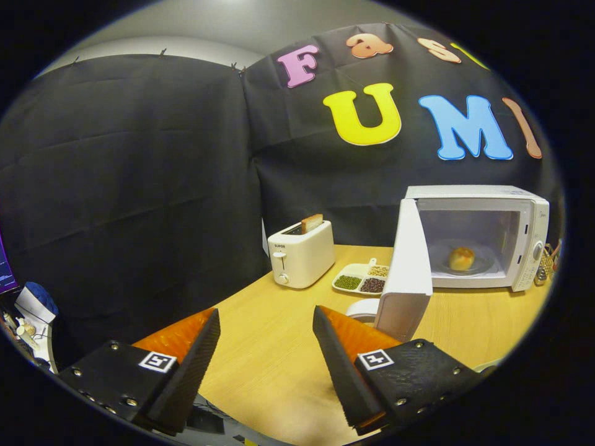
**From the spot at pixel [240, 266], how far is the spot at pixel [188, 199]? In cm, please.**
42.0 cm

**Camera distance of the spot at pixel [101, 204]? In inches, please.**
16.8 in

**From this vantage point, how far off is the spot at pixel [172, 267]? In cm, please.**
64.2 cm

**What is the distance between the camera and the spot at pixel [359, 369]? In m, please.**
0.065 m

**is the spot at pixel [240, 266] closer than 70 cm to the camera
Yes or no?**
no

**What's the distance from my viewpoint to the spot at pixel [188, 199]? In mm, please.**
688 mm

